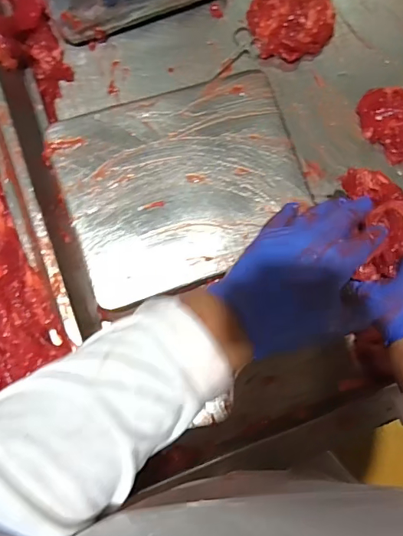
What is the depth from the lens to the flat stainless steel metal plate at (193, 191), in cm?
41.2
